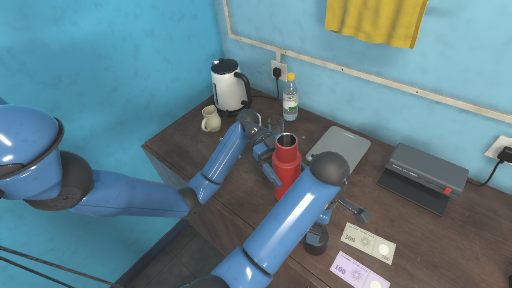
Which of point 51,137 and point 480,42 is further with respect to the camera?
point 480,42

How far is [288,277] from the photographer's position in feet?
2.663

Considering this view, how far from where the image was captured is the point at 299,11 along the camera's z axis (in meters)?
0.887

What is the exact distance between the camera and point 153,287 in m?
1.485

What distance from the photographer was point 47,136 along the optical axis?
0.388 metres

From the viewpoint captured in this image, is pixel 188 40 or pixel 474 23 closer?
pixel 474 23

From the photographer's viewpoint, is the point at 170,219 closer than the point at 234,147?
No

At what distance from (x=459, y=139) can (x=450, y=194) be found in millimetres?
202

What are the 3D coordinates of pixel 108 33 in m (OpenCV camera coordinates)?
(-0.506, -0.379, 0.859)

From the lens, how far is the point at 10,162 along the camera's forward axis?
1.165 feet

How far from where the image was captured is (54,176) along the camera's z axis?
1.318 ft

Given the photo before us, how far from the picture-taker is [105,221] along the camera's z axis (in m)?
1.185

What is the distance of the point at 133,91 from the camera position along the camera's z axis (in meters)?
1.016

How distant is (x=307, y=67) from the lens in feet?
3.329

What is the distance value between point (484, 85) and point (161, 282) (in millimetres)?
1746

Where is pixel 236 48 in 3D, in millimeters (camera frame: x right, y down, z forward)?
(-95, -466, 1223)

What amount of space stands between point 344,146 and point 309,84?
30.3 cm

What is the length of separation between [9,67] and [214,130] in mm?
662

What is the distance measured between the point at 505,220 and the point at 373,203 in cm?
36.3

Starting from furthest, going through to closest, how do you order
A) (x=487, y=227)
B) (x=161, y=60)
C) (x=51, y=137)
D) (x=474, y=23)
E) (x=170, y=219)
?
1. (x=170, y=219)
2. (x=161, y=60)
3. (x=487, y=227)
4. (x=474, y=23)
5. (x=51, y=137)

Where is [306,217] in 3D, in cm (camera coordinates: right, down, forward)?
(8.8, 12.8, 43.7)

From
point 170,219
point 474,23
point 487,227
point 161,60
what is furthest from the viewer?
point 170,219

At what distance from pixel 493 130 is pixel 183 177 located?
100.2 centimetres
